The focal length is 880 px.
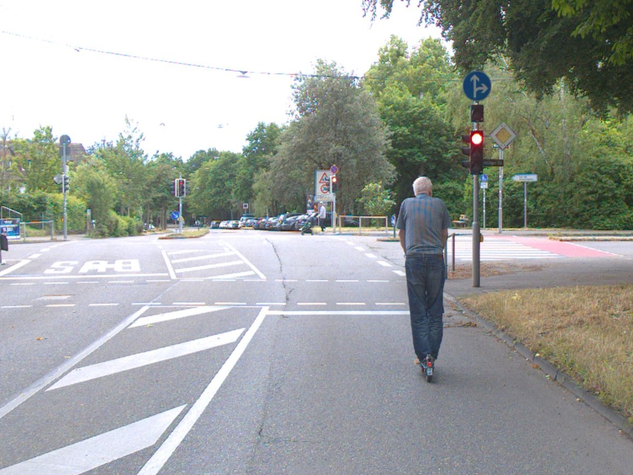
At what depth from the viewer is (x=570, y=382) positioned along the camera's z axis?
807 cm

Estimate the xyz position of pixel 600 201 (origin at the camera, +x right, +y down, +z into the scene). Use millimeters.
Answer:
(15705, -1911, 47807)

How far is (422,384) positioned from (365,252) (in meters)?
21.8

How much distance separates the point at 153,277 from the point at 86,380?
12.7m

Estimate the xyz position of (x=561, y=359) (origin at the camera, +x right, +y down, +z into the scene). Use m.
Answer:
(2.48, 1.18, 8.82)

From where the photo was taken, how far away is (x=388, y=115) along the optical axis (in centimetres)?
6755

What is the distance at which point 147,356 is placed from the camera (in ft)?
32.8

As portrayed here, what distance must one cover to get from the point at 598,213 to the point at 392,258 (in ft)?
78.1

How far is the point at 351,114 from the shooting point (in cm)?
5717

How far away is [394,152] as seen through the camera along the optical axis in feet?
219

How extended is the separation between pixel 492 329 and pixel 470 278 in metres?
8.45

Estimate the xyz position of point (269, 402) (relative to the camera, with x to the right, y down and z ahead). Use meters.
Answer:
(-0.39, 1.32, 7.50)

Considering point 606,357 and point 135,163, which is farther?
point 135,163

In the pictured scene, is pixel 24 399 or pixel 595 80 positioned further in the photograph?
pixel 595 80

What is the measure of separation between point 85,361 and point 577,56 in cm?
1656

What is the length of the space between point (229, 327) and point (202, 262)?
14.0 m

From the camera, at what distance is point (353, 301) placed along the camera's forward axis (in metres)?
15.9

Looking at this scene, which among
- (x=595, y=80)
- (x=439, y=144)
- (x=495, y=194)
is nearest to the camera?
(x=595, y=80)

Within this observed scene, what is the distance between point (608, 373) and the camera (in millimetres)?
7325

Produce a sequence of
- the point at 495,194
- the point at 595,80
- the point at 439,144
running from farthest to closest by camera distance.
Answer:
the point at 439,144, the point at 495,194, the point at 595,80

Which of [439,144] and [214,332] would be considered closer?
[214,332]

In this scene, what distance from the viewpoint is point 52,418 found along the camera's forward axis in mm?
6978

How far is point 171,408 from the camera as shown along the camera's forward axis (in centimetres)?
727
